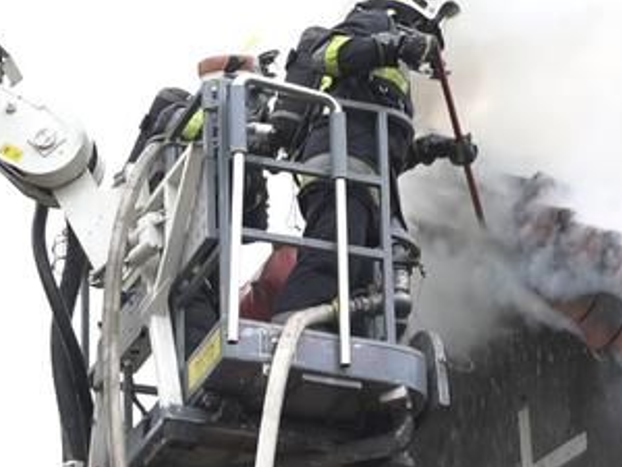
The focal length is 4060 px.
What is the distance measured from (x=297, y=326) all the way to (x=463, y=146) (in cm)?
316

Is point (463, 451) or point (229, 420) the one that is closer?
point (229, 420)

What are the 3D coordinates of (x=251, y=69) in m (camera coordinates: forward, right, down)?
(15.28, -0.22, -0.62)

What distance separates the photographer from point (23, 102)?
54.7ft

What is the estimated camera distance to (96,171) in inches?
654

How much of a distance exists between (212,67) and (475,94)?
135 inches

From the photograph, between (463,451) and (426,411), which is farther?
(463,451)

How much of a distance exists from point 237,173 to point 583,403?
272cm

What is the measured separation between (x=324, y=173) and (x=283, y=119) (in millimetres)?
710

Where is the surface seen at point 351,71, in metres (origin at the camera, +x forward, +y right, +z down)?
(14.68, 0.15, -0.58)

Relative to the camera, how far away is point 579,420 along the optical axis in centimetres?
1577

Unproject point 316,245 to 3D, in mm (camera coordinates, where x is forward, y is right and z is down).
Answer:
(13741, 18, 42)

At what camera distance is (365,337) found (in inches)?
556

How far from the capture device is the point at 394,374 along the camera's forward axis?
44.8 ft

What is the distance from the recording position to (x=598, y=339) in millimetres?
14682

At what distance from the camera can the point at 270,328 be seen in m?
13.3

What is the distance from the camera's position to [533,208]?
15.8 metres

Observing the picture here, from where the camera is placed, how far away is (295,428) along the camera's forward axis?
1412cm

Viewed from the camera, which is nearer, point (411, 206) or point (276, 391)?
point (276, 391)

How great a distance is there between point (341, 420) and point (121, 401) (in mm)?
772

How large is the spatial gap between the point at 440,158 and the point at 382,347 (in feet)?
9.84
